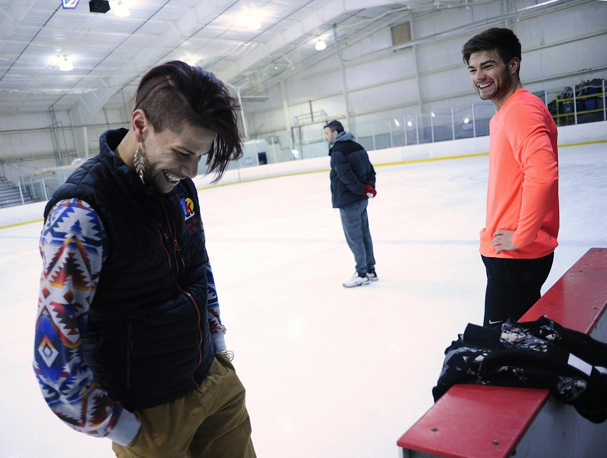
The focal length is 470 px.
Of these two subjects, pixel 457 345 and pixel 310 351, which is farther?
pixel 310 351

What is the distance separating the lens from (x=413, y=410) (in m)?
2.22

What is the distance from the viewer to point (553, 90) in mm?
14938

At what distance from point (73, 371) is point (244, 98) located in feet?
87.0

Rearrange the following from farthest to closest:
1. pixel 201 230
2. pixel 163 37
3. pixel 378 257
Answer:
pixel 163 37 > pixel 378 257 > pixel 201 230

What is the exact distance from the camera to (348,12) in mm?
17641

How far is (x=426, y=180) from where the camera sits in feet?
34.4

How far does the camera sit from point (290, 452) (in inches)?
80.4

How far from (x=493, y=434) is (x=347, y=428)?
46.0 inches

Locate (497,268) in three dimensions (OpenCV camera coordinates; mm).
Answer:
(777, 158, 1891)

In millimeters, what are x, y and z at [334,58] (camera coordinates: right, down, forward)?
(1595, -8668, 24047)

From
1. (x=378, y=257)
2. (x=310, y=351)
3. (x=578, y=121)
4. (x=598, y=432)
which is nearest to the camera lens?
(x=598, y=432)

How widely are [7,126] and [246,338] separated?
927 inches

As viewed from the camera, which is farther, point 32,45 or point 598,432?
point 32,45

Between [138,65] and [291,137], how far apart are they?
781 cm

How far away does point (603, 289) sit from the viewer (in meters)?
2.02

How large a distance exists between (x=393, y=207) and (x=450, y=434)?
6694mm

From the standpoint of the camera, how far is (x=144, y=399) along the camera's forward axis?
106 centimetres

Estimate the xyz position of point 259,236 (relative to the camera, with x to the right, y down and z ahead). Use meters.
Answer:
(-0.64, 0.12, 6.95)

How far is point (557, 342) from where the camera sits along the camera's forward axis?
4.48ft

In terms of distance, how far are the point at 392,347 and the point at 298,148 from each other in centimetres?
1756

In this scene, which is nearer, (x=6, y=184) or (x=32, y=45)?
(x=32, y=45)

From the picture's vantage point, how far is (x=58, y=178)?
14.4m
